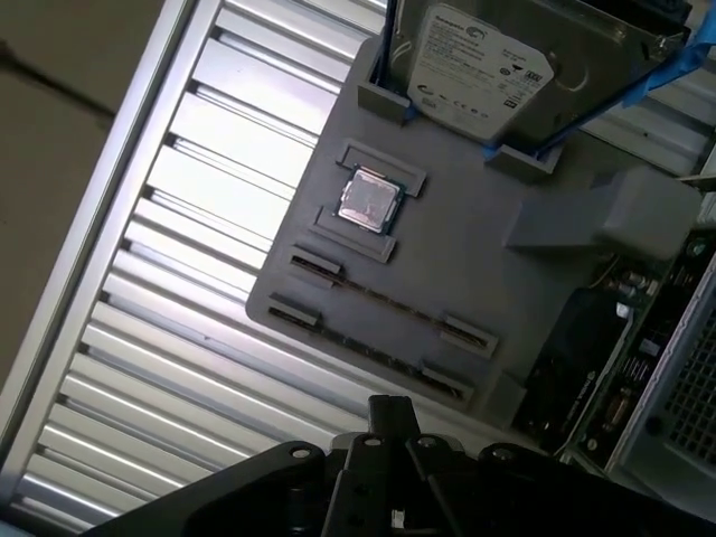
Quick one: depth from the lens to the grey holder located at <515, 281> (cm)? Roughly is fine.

~30 cm

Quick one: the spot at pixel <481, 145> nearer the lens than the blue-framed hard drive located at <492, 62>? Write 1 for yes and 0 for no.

0

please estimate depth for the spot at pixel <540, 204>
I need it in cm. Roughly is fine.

~27 cm

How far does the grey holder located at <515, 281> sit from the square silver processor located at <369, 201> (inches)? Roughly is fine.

~4 in

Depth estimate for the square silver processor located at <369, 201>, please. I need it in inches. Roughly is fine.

~11 in

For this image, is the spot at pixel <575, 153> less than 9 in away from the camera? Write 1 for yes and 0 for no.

0

